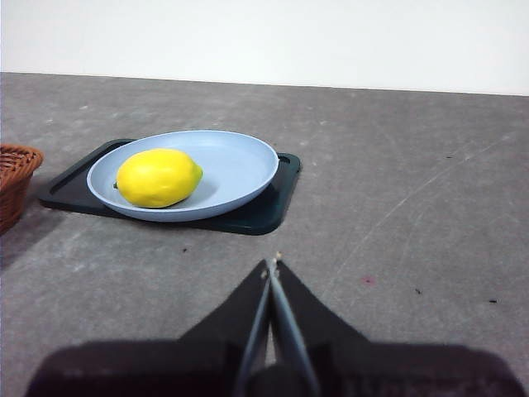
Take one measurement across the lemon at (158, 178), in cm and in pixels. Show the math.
Physical size ~ 7.9 cm
Opposite edges: (115, 178), (201, 178)
Size in the image = 201 - 115 = 86 px
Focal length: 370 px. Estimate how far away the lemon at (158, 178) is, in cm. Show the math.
Distance = focal length * physical size / size in the image = 370 * 7.9 / 86 = 34.0 cm
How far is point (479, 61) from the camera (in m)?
0.680
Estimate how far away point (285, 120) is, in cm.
60.5
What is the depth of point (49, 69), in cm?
85.7
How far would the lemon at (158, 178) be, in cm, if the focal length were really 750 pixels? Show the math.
Distance = focal length * physical size / size in the image = 750 * 7.9 / 86 = 68.9 cm
